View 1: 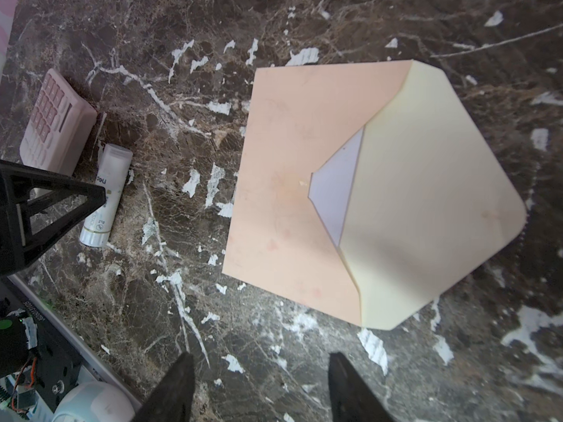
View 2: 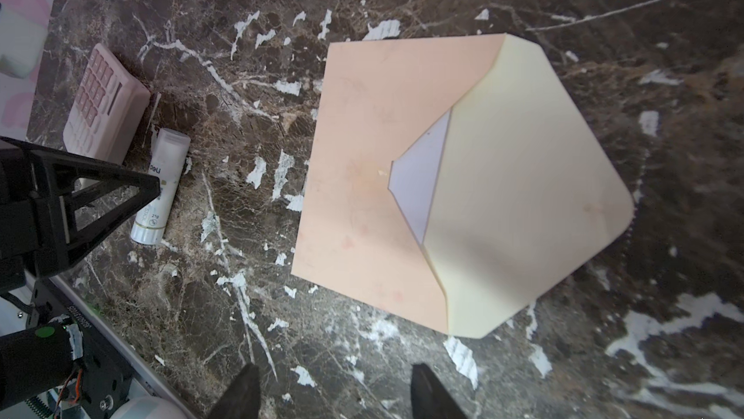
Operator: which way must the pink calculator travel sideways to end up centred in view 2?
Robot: Right.
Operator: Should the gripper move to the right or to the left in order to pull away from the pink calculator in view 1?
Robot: Right.
